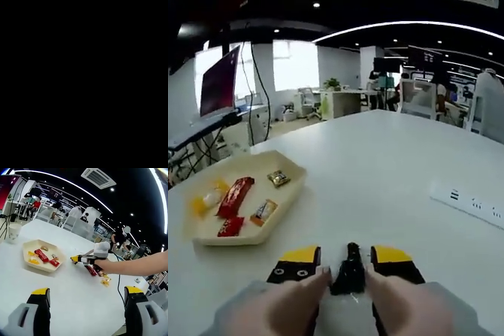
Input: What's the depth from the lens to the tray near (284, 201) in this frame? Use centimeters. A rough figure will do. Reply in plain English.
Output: Somewhere near 16 centimetres.
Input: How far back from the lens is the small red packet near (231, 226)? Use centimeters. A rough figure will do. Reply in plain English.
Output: The camera is 14 centimetres from the small red packet near (231, 226).
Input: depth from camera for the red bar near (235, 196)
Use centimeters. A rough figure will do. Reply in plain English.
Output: The camera is 19 centimetres from the red bar near (235, 196).
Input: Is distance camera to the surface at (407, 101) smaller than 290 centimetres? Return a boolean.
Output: True
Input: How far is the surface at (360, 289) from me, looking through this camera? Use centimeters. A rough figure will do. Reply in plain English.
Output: Its depth is about 10 centimetres.
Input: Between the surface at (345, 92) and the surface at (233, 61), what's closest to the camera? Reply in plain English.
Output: Pretty sure it's the surface at (233, 61).
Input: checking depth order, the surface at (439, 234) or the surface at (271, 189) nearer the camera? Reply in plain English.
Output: the surface at (439, 234)
